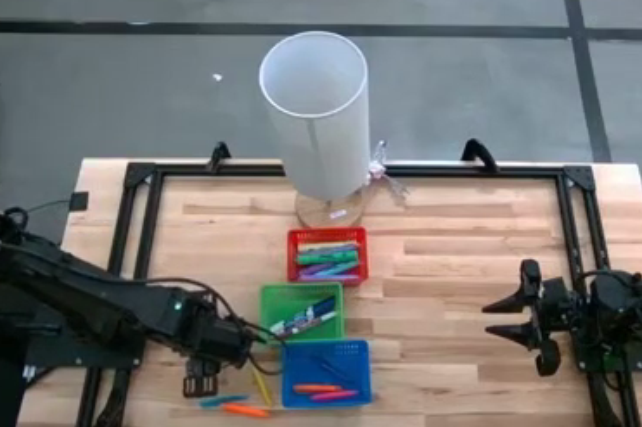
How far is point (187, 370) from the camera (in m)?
0.94
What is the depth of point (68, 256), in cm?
69.2
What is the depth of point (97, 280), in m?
0.71
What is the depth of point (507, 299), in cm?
89.7
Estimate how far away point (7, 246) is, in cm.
71.2
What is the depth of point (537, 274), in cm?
89.9
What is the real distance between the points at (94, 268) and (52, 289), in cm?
14.4
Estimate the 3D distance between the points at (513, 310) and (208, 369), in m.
0.52
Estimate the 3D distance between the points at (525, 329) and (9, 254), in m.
0.74
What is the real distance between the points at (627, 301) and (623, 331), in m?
0.14
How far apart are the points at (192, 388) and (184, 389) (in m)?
0.01
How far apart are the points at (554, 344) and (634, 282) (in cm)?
14.4
